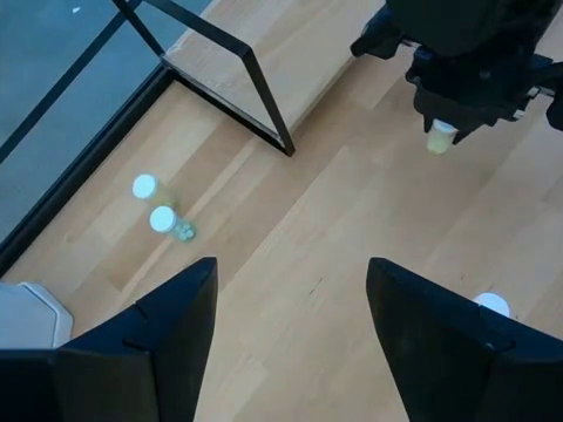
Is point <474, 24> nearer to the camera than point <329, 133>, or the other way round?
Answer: point <474, 24>
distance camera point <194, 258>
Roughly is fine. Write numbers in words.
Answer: forty-two centimetres
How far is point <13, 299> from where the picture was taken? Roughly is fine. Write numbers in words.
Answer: thirty-six centimetres
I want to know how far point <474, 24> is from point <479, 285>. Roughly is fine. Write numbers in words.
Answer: twenty-five centimetres
